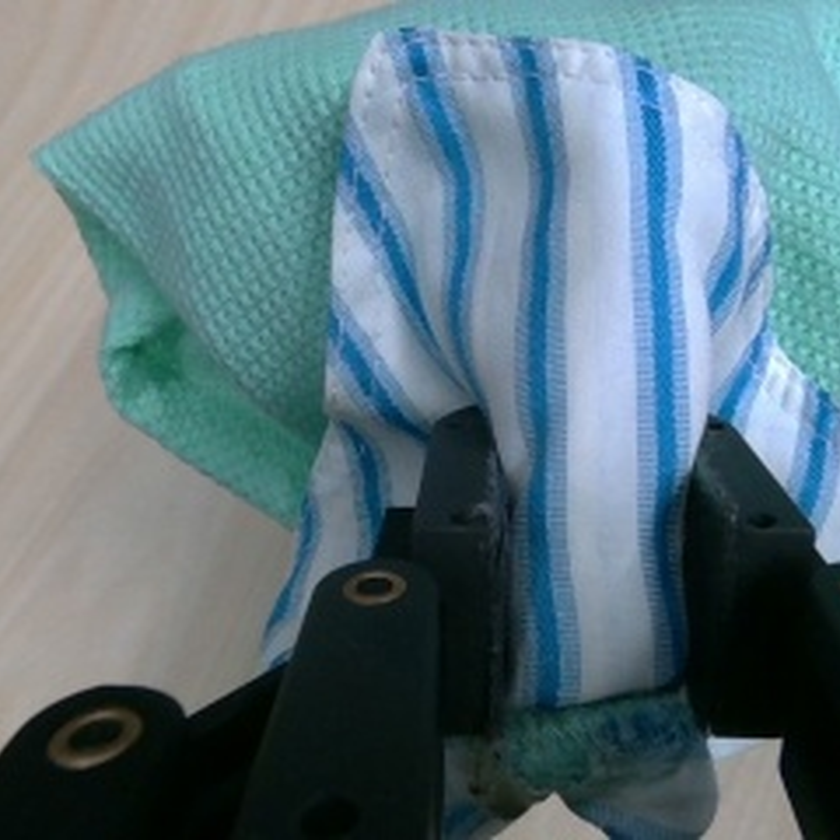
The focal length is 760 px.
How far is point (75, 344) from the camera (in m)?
0.229
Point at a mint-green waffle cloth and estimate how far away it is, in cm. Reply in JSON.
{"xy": [194, 169], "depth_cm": 10.3}
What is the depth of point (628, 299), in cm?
8.4
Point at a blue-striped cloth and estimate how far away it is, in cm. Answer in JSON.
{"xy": [554, 253], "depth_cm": 8.6}
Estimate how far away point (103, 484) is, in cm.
21.8
